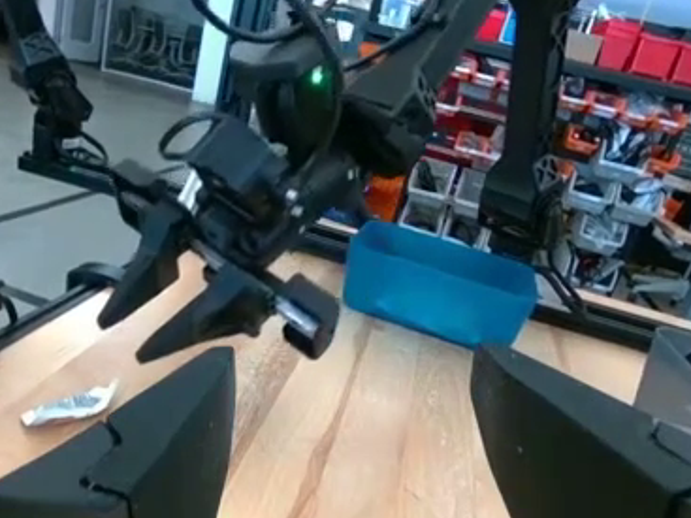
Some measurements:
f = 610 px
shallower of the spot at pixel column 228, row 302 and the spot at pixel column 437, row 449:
The spot at pixel column 228, row 302
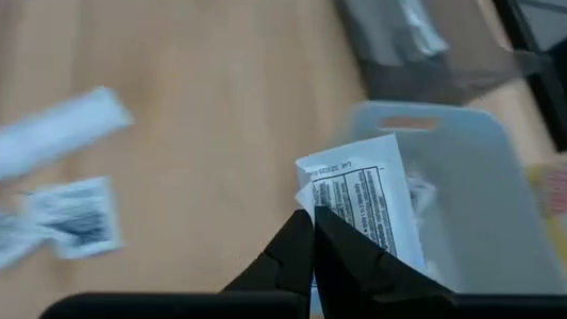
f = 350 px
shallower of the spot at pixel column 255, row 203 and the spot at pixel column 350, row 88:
The spot at pixel column 255, row 203
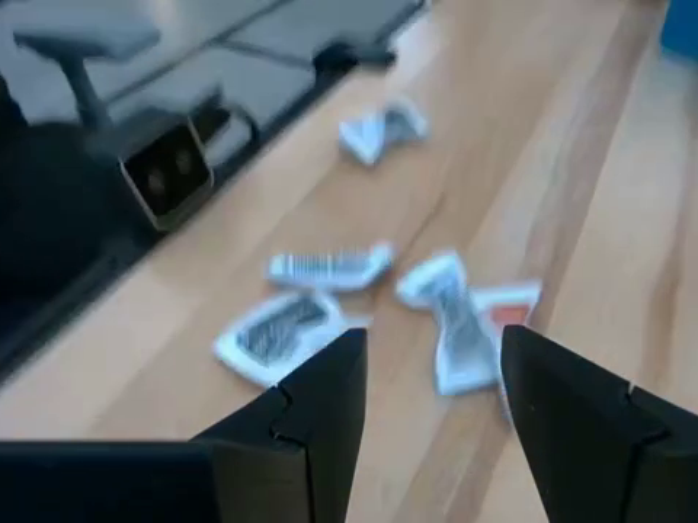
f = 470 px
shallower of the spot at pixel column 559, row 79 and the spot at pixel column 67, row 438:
The spot at pixel column 67, row 438
